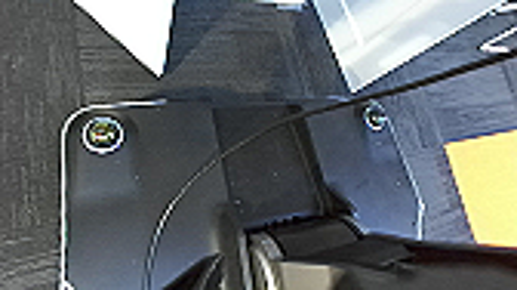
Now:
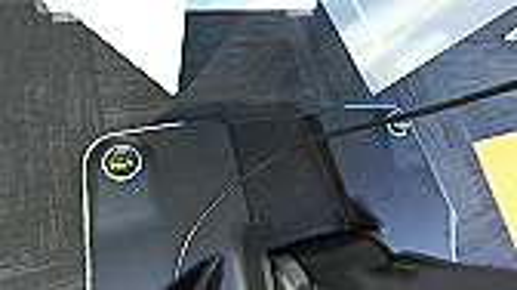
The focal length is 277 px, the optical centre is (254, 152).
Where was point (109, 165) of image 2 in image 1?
[90, 136]
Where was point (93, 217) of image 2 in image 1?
[71, 189]
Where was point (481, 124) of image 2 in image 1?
[453, 128]
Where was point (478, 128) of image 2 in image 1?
[450, 131]
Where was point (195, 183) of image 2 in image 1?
[176, 160]
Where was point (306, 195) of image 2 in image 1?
[284, 180]
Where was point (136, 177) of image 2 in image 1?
[118, 149]
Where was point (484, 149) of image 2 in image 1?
[455, 152]
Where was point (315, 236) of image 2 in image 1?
[290, 218]
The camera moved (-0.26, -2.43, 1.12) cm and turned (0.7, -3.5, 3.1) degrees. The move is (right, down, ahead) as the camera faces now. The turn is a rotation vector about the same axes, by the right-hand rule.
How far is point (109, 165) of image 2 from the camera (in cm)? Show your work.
Same point in image 1: (90, 136)
Lens distortion: small
Without the rotation = (90, 136) rotated by (-0.7, 3.5, -3.1) degrees = (112, 148)
Disparity in y = 148 - 165 = -17 px
Pixels from centre = 148 - 152 = -4 px
Depth = (focal length × move down - pixels from centre × move ahead) / disparity = (277 × (-2.43) - (-4) × 1.12) / (-17) = (-673.11 - (-4.48)) / (-17) = -668.63 / (-17) = 39.3 cm
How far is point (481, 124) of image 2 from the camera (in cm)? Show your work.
Same point in image 1: (453, 128)
Lens distortion: small
Without the rotation = (453, 128) rotated by (-0.7, 3.5, -3.1) degrees = (478, 119)
Disparity in y = 119 - 124 = -5 px, too small to triangulate
Depth ≈ 109.5 cm
